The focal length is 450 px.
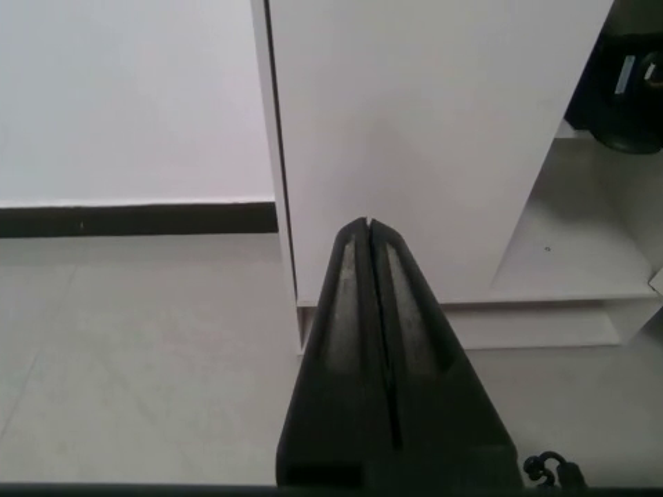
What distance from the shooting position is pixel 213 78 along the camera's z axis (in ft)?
1.793

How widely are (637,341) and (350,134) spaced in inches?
21.09

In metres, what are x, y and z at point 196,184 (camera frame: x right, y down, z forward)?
(-0.197, -0.094, 0.660)

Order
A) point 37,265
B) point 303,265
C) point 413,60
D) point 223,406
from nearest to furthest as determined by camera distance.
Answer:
1. point 413,60
2. point 303,265
3. point 223,406
4. point 37,265

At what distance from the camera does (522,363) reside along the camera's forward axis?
1.949 feet

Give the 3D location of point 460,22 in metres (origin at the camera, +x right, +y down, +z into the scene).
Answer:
(0.080, -0.141, 0.284)

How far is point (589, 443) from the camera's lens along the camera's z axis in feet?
1.747

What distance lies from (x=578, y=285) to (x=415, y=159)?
29.2 centimetres

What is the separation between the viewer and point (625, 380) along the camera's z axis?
580 millimetres

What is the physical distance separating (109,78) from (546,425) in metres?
0.674

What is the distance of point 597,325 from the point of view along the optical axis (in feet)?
2.001

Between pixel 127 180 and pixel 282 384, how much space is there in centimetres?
36.4

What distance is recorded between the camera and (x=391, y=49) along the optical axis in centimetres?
29.3

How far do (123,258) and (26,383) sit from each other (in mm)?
207

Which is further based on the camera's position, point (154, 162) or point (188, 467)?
point (154, 162)

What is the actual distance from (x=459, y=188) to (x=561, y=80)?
108mm

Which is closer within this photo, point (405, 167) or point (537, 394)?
point (405, 167)

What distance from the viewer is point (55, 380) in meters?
0.571

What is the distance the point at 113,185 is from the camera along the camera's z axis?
654 mm

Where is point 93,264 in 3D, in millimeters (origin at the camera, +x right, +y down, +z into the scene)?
(-358, 24, 677)

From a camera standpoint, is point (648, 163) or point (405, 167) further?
point (648, 163)

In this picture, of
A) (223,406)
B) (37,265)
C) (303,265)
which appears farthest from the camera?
(37,265)

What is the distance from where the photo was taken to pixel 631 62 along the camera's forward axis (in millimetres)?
366
